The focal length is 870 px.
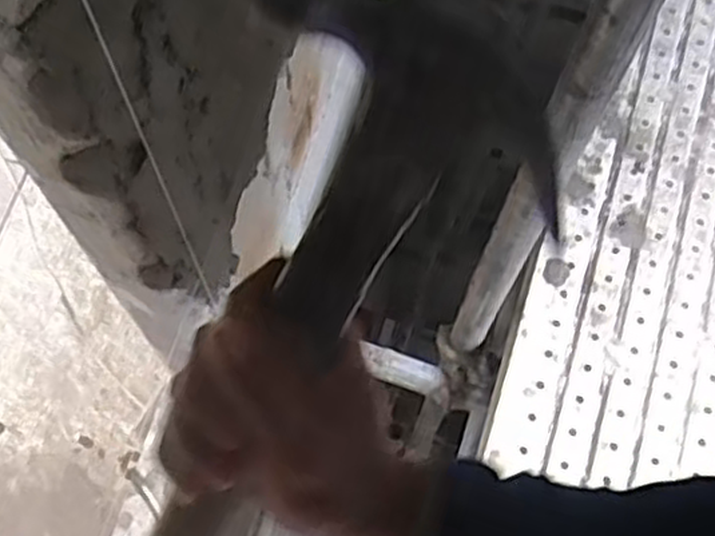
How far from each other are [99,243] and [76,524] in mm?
1708

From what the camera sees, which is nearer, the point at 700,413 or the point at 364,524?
the point at 364,524

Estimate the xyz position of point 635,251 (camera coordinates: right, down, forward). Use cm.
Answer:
(42.3, -2.5, 133.6)

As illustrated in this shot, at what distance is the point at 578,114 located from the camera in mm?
743

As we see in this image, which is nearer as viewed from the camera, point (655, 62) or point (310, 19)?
point (310, 19)

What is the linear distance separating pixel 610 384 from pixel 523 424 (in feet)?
0.48

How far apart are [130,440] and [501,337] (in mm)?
1515

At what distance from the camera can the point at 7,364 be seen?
8.549ft

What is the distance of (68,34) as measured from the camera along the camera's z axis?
2.139 ft

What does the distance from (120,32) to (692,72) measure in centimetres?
108.9

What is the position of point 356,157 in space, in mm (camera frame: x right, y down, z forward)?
(-1, -36, 284)

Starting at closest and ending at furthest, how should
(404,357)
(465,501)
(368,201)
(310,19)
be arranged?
(310,19), (368,201), (465,501), (404,357)

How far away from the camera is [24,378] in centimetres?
259.5

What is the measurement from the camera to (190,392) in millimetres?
321

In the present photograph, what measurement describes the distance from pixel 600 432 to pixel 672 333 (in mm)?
192

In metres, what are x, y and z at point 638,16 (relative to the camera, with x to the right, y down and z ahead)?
(0.200, -0.180, 0.623)

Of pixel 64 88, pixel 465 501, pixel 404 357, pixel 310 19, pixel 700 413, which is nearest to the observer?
pixel 310 19

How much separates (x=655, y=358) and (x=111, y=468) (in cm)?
172.4

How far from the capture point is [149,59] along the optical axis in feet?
2.46

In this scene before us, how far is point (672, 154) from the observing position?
140.8 centimetres

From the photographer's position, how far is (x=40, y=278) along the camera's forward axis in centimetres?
264.3

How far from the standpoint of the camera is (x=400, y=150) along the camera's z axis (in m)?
0.28
